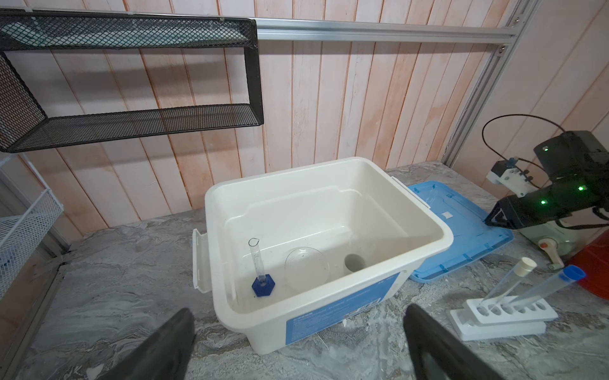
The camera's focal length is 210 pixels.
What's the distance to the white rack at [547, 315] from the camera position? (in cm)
35 centimeters

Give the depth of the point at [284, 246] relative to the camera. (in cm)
49 centimeters

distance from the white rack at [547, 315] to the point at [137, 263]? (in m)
0.75 meters

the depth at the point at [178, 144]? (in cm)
47 centimeters

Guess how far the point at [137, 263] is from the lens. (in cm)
44 centimeters

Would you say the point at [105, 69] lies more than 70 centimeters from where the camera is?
nope

